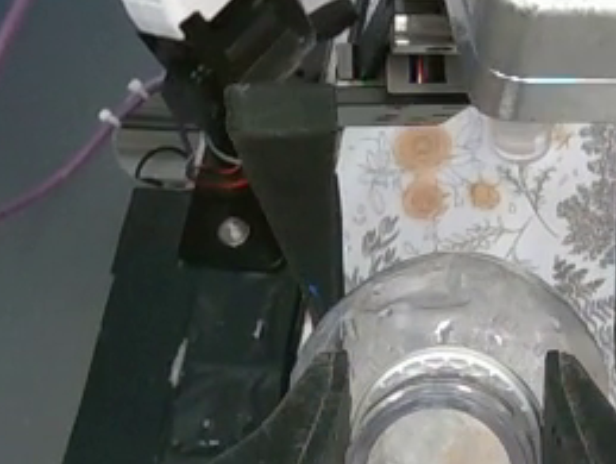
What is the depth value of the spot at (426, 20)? 19.4 centimetres.
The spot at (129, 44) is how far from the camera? It's 71.6 centimetres away.
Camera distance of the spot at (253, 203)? I'd estimate 62.1 centimetres.
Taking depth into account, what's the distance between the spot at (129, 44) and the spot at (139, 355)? Somewhere around 24.8 centimetres.
